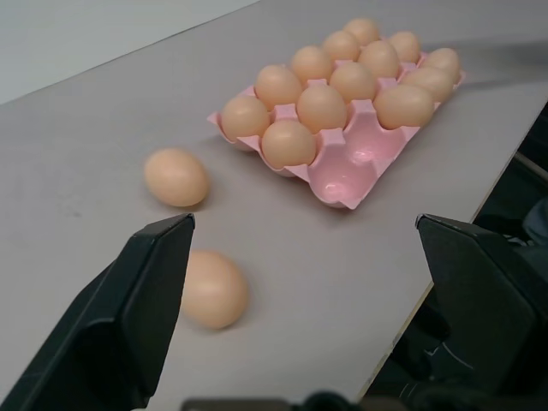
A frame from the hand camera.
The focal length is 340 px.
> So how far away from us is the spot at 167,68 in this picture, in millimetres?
353 millimetres.
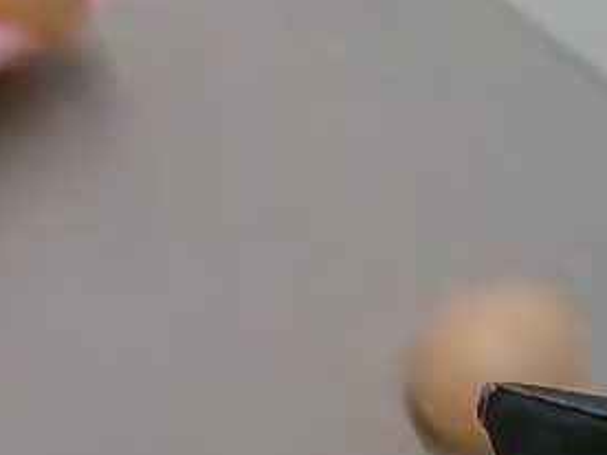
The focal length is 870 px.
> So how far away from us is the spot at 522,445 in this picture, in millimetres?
98 millimetres.
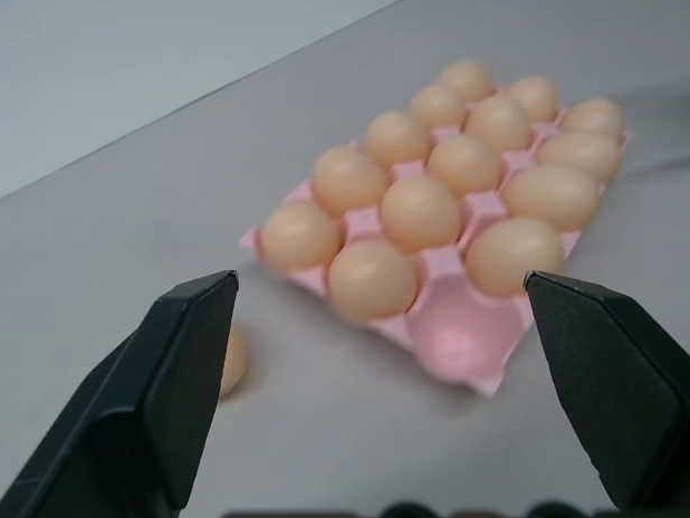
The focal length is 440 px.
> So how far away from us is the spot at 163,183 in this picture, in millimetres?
289 millimetres.
